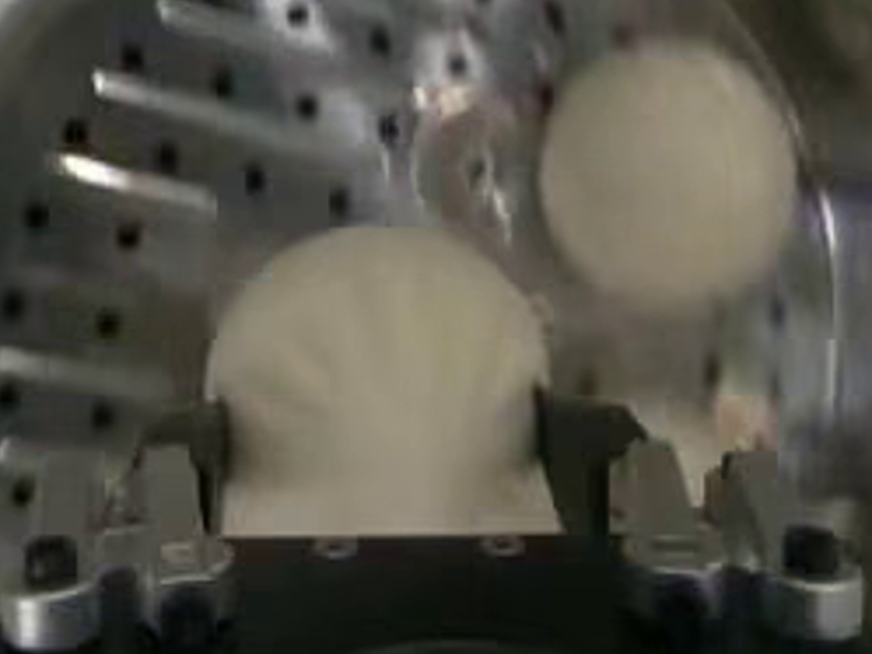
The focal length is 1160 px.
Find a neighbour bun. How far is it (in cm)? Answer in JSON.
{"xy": [667, 176], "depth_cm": 32.3}
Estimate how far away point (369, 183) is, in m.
0.325
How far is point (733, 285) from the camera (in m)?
0.334
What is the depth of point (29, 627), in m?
0.144
